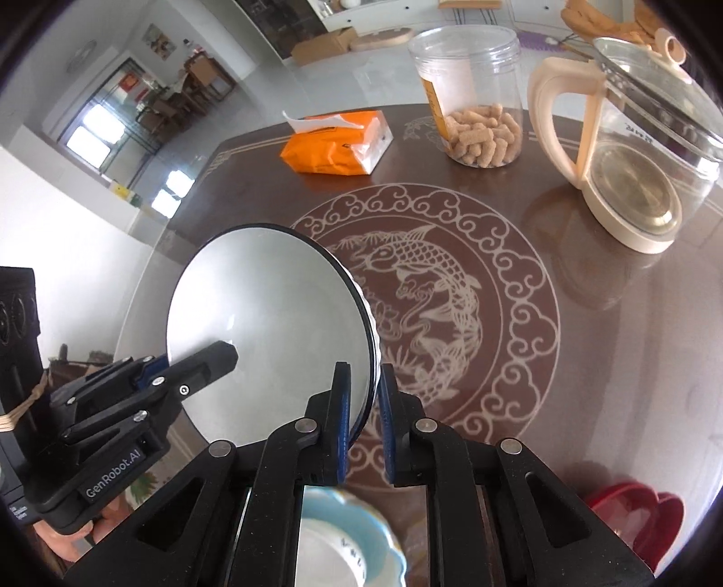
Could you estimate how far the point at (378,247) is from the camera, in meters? 0.296
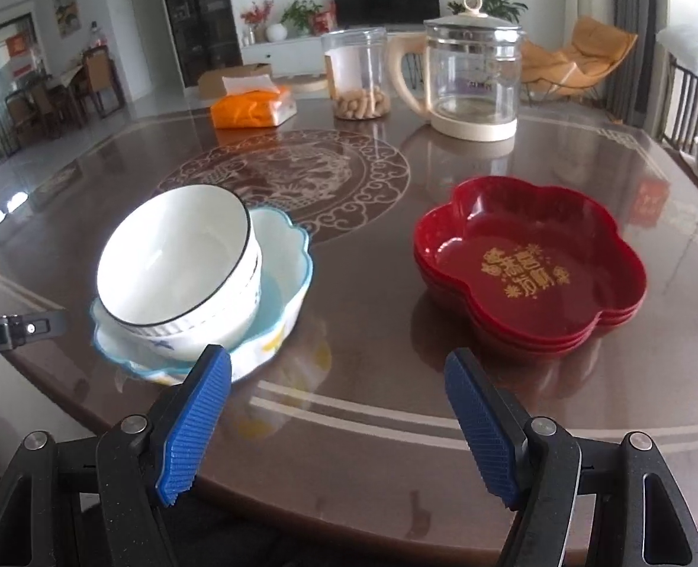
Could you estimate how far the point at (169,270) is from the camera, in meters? 0.227
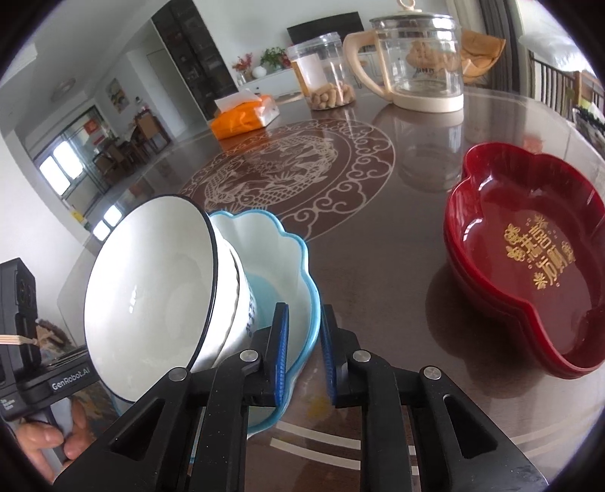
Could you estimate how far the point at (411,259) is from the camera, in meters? 0.155
